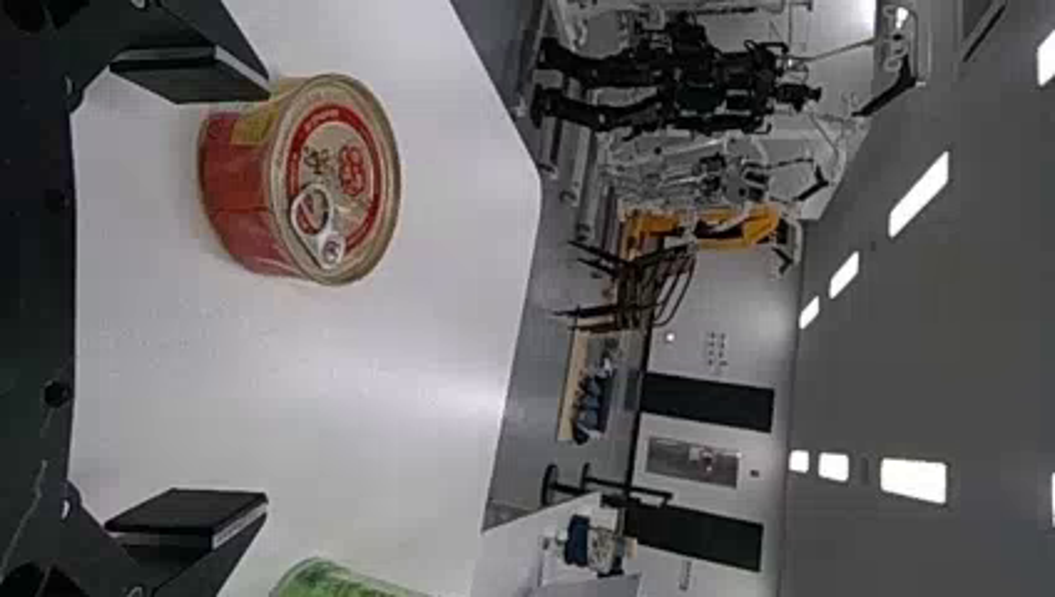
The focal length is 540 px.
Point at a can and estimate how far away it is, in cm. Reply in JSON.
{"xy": [299, 180], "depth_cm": 18.6}
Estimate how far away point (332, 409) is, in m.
0.28
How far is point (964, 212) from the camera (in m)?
3.97
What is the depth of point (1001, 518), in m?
3.06
